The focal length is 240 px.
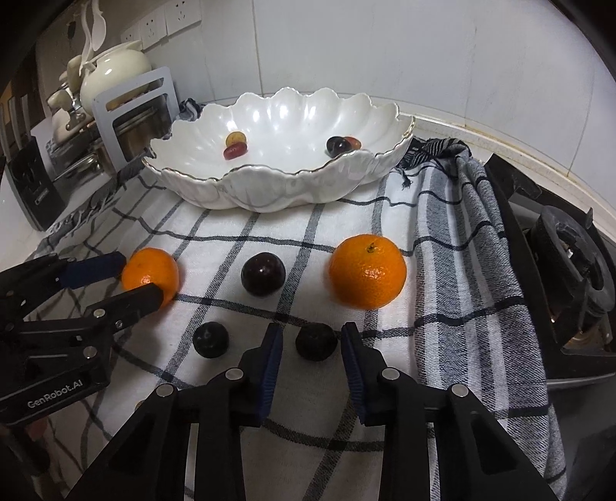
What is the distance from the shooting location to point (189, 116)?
331 millimetres

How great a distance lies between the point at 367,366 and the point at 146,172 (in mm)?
362

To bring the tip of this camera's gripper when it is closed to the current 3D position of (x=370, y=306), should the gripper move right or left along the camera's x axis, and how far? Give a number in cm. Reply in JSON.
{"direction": "right", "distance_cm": 3.2}

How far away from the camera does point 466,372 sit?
0.333 ft

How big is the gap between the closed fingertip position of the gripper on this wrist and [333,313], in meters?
0.02

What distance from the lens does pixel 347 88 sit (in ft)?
0.95

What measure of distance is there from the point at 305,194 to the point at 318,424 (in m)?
0.14

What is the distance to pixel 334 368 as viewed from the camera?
119 millimetres

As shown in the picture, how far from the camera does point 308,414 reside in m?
0.10

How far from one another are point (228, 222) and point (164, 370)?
133 millimetres

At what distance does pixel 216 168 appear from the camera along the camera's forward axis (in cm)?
24.7

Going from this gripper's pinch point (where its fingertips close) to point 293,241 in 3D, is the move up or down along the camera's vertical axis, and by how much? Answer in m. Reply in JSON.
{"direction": "up", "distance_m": 0.055}

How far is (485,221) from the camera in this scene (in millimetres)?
132

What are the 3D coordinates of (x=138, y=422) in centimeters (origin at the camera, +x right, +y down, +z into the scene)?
(-5.3, 4.8, 4.5)

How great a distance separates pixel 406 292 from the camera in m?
0.14

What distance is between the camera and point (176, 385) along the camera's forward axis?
4.38 inches

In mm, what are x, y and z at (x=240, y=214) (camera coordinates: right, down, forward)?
(-65, -46, 204)

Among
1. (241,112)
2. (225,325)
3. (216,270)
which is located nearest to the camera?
(225,325)

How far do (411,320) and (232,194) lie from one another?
138mm

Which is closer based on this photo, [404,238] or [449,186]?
[404,238]

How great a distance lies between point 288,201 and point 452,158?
0.21 meters

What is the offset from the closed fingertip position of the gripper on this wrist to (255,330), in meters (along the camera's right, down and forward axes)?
(-0.035, 0.002, 0.006)

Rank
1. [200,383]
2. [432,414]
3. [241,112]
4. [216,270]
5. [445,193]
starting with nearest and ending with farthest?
[432,414]
[200,383]
[216,270]
[445,193]
[241,112]

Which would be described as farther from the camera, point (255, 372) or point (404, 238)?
point (404, 238)

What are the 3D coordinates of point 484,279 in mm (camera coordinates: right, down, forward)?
(108, 9, 121)

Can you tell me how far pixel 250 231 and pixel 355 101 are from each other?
0.789 feet
